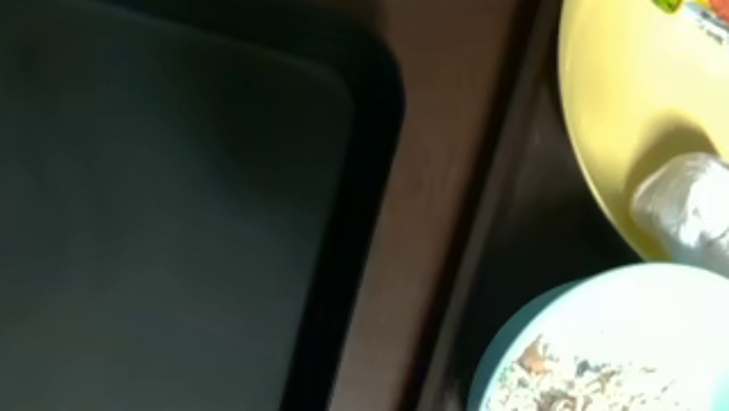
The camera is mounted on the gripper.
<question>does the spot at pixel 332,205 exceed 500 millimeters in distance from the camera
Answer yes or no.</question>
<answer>no</answer>
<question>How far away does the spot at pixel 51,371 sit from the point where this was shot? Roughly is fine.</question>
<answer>The estimated depth of the spot at pixel 51,371 from the camera is 245 millimeters.</answer>
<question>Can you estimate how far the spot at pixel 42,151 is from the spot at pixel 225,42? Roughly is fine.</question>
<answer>A string stretched from the spot at pixel 225,42 to the spot at pixel 42,151 would measure 68 millimeters.</answer>
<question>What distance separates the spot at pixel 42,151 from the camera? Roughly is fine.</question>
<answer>Measured from the camera, the spot at pixel 42,151 is 242 millimeters away.</answer>
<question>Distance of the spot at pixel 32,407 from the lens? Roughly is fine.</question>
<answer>The distance between the camera and the spot at pixel 32,407 comes out to 244 millimeters.</answer>
